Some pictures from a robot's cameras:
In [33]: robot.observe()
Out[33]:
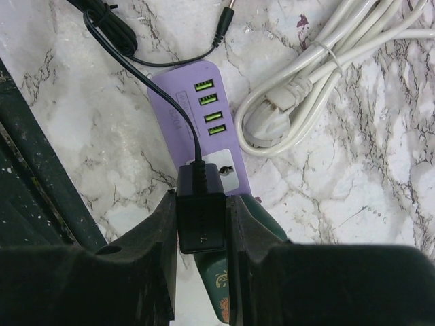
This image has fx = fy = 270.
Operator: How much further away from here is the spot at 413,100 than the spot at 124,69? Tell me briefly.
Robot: It's 5.5 cm farther away.
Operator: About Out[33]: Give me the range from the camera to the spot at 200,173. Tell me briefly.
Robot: The spot at 200,173 sits about 14.8 cm away.
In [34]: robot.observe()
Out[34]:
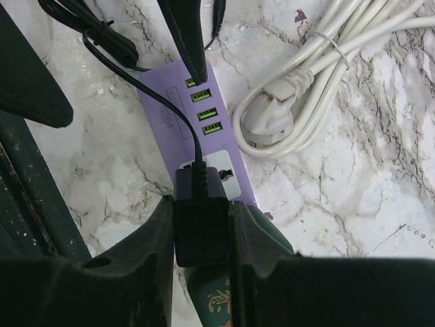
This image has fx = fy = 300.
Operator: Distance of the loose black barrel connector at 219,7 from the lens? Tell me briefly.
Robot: It's 20.3 cm away.
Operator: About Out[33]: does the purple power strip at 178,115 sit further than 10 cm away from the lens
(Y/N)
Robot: Y
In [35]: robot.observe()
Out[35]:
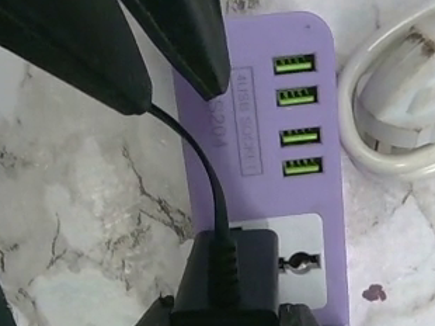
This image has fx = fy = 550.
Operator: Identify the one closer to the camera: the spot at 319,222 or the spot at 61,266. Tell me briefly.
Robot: The spot at 319,222, by the look of it.
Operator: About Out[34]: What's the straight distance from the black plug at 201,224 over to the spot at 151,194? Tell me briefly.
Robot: 10.2 cm
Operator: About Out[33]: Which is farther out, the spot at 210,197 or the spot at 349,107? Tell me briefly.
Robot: The spot at 349,107 is further.
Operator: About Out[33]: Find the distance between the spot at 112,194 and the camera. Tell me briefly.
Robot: Somewhere near 22.1 cm.
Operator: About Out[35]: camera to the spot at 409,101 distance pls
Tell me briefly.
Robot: Roughly 16.1 cm from the viewpoint.
